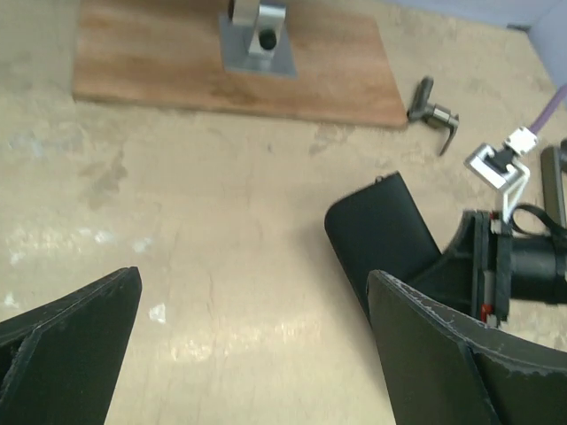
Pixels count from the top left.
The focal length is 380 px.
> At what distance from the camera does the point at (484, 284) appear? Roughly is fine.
12 in
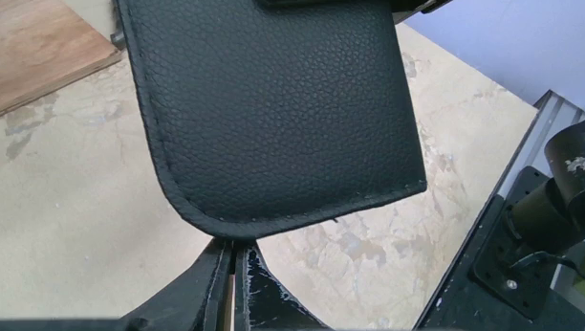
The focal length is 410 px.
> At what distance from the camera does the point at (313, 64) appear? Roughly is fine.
5 in
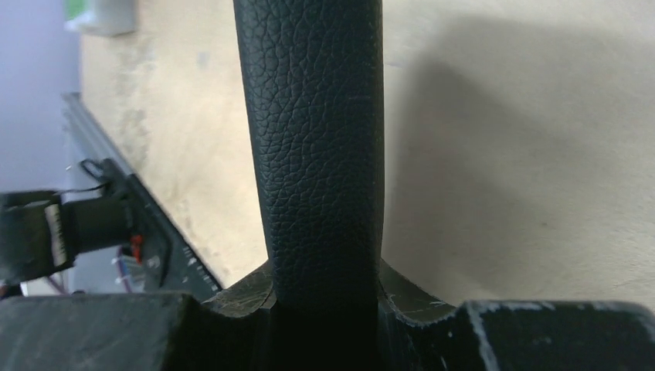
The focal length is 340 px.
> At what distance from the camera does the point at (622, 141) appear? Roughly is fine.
5 in
